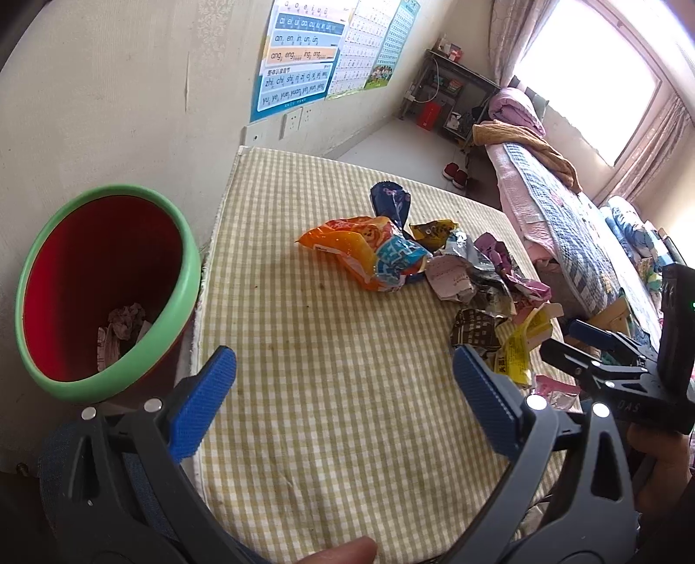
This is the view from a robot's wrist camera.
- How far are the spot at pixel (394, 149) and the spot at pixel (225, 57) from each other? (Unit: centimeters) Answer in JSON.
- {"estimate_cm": 143.4}
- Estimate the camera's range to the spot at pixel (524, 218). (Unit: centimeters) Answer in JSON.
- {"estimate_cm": 58.2}
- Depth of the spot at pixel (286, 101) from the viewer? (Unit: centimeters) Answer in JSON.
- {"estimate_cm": 63.1}
